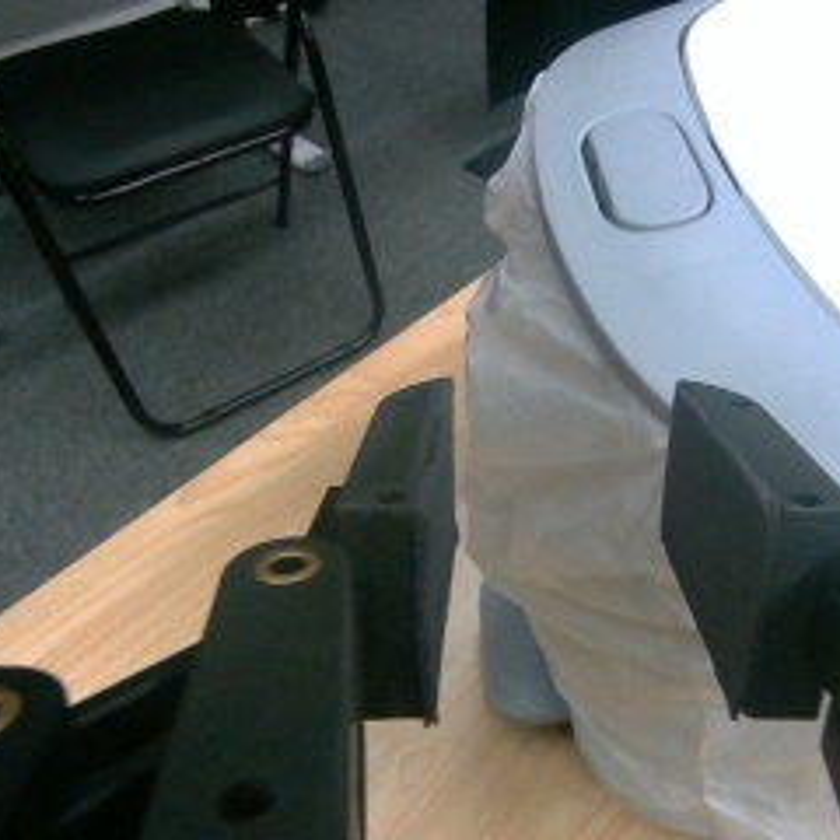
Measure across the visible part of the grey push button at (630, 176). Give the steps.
True size ≈ 2.0 cm
Edge pixels: (598, 189), (689, 154)
Size in the image = sqrt((689 - 598)^2 + (189 - 154)^2) = 97 px
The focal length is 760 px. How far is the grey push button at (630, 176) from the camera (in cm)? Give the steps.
Distance = focal length * true size / size in the image = 760 * 2.0 / 97 = 15.7 cm
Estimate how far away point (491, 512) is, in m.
0.19
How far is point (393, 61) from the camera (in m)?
1.88
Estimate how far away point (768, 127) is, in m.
0.16
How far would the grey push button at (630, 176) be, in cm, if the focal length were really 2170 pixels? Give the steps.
Distance = focal length * true size / size in the image = 2170 * 2.0 / 97 = 44.7 cm
